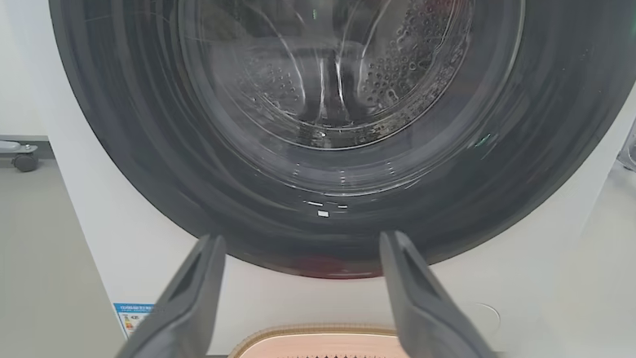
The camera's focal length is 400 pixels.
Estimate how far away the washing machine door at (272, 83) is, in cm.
33.1
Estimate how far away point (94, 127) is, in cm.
35.1
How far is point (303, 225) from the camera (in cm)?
40.6
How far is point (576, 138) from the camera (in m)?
0.35
